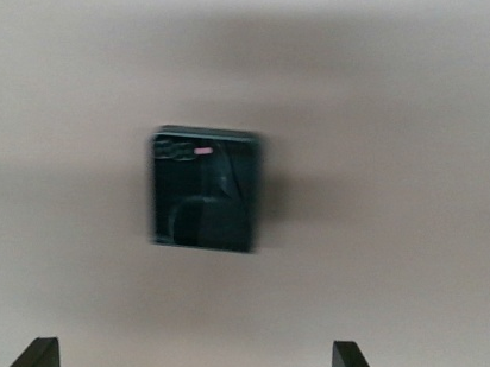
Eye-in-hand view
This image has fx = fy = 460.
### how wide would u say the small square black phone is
~2.7 inches

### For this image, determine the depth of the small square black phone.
~11.7 inches

